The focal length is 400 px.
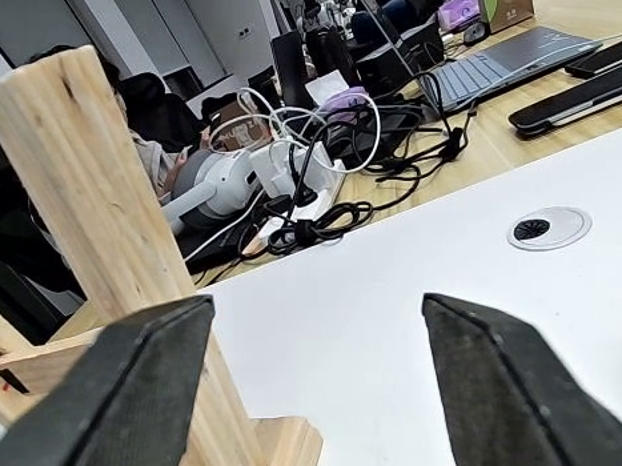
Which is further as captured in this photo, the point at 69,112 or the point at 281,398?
the point at 281,398

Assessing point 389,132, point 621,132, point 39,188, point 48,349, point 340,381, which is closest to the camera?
point 39,188

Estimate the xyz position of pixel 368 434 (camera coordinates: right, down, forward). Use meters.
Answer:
(0.035, 0.123, 0.234)

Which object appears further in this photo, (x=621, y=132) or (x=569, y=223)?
(x=621, y=132)

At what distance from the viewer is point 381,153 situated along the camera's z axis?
2.294ft

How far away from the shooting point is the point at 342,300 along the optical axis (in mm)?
372

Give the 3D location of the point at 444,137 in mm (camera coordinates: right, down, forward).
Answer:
(206, -145, 641)

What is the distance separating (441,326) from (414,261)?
11.51 inches

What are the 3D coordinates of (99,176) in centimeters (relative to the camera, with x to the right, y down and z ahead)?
(-6.8, -1.8, 13.5)

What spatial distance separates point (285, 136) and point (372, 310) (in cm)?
38.6

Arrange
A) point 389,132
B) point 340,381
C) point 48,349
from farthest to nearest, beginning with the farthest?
point 389,132 > point 340,381 > point 48,349

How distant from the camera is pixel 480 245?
1.140 feet

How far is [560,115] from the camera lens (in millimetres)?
480

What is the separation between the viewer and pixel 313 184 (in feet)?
1.962

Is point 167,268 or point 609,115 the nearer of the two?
point 167,268

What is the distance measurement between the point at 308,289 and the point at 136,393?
35.8cm

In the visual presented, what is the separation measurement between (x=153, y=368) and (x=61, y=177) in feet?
0.269

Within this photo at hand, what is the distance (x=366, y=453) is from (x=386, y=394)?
4.2 cm

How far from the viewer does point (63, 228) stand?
0.131 meters

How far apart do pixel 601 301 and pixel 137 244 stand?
26.2 cm

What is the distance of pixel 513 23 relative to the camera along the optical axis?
1.134 metres

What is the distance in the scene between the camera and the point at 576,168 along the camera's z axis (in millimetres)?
380

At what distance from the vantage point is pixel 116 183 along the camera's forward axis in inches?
5.54
